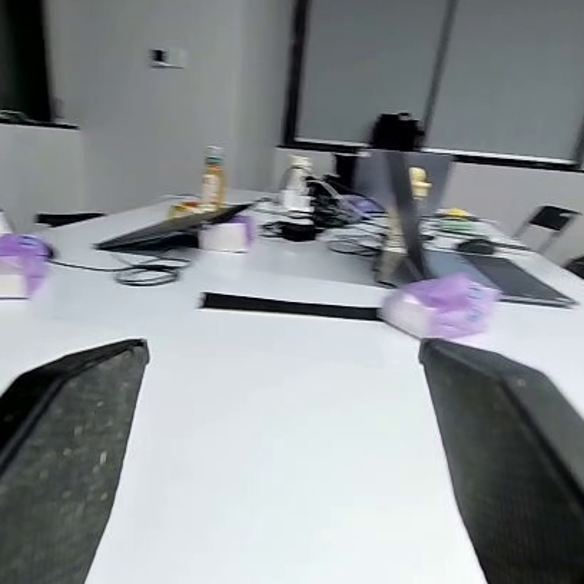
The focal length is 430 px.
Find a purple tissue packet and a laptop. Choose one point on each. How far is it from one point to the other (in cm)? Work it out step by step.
Purple tissue packet: pixel (453, 307), depth ≈ 55.8 cm
Laptop: pixel (526, 285), depth ≈ 83.3 cm
Gap in the image plane ≈ 24.5 cm
Depth gap = 83.3 − 55.8 = 27.5 cm
Total distance = √(gap in the image plane² + depth gap²) = √(24.5² + 27.5²) = 36.8 cm
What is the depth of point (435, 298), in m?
0.567
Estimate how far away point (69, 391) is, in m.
0.070
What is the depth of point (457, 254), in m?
1.033
